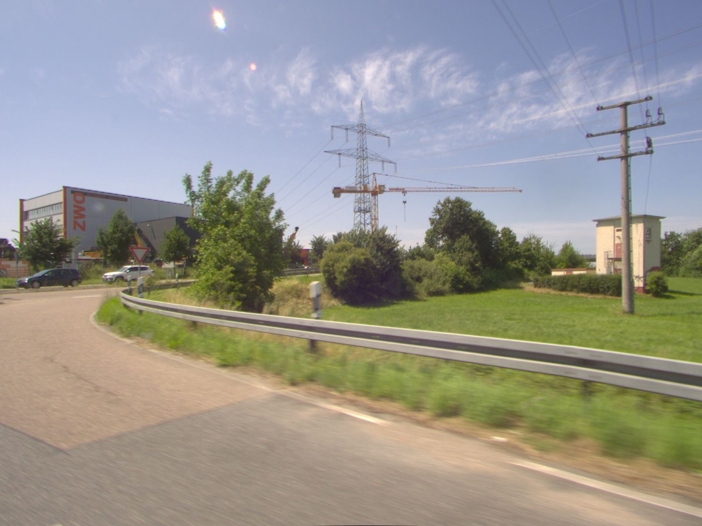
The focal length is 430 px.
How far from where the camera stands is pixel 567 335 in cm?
2076

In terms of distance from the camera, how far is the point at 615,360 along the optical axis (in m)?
14.6

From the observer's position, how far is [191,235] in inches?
2799

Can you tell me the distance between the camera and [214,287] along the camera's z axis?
819 inches

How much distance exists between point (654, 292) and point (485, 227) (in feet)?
86.0

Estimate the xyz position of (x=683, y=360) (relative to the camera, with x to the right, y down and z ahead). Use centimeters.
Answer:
(1131, 319, 1427)

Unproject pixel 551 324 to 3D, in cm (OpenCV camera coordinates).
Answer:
(1255, 370, 2653)

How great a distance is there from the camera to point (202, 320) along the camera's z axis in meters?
9.12

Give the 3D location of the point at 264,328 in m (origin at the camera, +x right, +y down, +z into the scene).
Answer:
(-1.51, 1.11, 7.56)

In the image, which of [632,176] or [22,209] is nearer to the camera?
[632,176]

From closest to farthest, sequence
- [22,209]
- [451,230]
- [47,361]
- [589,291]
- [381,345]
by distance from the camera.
[381,345], [47,361], [589,291], [451,230], [22,209]

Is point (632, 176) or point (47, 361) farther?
point (632, 176)

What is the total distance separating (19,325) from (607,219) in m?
67.8

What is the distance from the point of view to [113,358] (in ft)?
25.7

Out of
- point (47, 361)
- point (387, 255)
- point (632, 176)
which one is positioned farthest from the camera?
point (387, 255)

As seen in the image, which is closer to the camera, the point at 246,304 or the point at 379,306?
the point at 246,304

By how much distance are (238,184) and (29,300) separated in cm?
1269

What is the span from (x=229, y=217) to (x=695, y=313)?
37366mm

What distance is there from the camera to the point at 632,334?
21085 mm

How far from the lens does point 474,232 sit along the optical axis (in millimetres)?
74560

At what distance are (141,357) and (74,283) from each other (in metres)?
32.3

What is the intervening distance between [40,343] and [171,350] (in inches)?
130

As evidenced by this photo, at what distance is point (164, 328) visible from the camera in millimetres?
9440
